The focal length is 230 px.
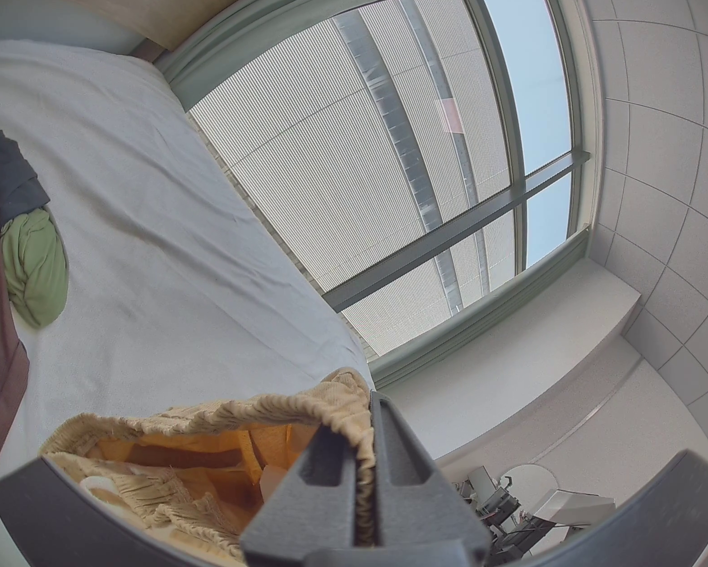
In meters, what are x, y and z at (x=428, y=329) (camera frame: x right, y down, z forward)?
(0.649, 0.404, 1.992)

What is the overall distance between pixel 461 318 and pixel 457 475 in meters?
1.571

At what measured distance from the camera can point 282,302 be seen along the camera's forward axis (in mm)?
834

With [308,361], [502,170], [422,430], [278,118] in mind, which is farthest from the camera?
[422,430]

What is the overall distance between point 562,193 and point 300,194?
7.747 ft

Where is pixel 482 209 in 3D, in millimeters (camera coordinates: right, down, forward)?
(920, -525, 1493)

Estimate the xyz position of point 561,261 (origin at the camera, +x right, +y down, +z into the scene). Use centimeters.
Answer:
(210.9, -20.2, 188.4)

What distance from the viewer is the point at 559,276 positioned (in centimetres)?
201.5

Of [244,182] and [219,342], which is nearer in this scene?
[219,342]

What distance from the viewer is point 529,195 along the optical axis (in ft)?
4.667

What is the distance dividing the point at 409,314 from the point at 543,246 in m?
1.619

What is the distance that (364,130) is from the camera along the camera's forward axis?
1.065m

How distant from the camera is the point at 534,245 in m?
1.893

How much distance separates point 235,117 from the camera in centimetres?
86.1

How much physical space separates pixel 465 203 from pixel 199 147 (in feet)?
5.215

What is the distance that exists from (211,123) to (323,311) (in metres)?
1.091

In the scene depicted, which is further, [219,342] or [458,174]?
[458,174]

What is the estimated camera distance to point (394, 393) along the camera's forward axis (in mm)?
2071

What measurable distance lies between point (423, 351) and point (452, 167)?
1.442 metres

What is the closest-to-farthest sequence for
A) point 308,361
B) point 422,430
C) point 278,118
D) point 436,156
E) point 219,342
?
point 219,342 < point 308,361 < point 278,118 < point 436,156 < point 422,430

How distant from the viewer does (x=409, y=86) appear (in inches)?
38.19

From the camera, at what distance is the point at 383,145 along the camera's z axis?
113.6cm
